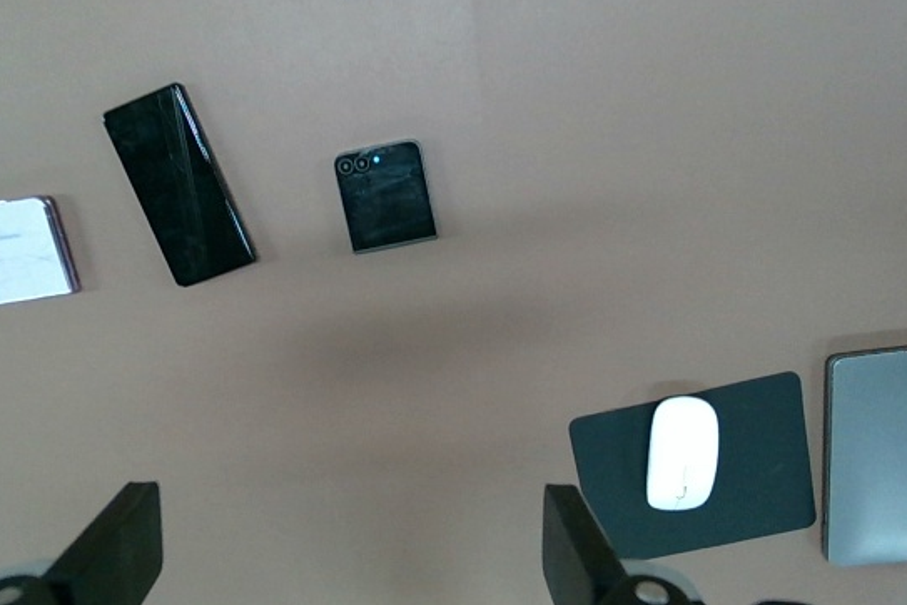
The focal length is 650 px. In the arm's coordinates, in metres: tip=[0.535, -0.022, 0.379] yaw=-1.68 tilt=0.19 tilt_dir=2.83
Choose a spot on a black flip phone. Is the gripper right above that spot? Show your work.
Black flip phone: at (388, 198)
Going straight down, the gripper lands at: (399, 205)
Error right in the image: about -0.009 m
Error up in the image: about 0.006 m
Image right, in the arm's axes = (cos(yaw), sin(yaw)) = (cos(-1.68), sin(-1.68)) = (-0.109, -0.994)
Image up, in the arm's axes = (-sin(yaw), cos(yaw)) = (0.994, -0.109)
Move = error right * image right + error up * image up = -0.009 * (-0.109, -0.994) + 0.006 * (0.994, -0.109) = (0.007, 0.008) m
New position = tip + move = (0.535, -0.022) + (0.007, 0.008) = (0.542, -0.014) m
Length of the move = sqrt(0.007^2 + 0.008^2) = 0.011 m
Lined up (within 0.02 m)? 0.011 < 0.02, so yes
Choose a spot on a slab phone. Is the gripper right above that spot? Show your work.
Slab phone: at (181, 184)
Going straight down, the gripper lands at: (399, 205)
Error right in the image: about -0.180 m
Error up in the image: about 0.019 m
Image right, in the arm's axes = (cos(yaw), sin(yaw)) = (cos(-1.68), sin(-1.68)) = (-0.109, -0.994)
Image up, in the arm's axes = (-sin(yaw), cos(yaw)) = (0.994, -0.109)
Move = error right * image right + error up * image up = -0.180 * (-0.109, -0.994) + 0.019 * (0.994, -0.109) = (0.039, 0.177) m
New position = tip + move = (0.535, -0.022) + (0.039, 0.177) = (0.574, 0.155) m
Length of the move = sqrt(0.039^2 + 0.177^2) = 0.181 m
Lined up (within 0.02 m)? 0.181 >= 0.02, so no
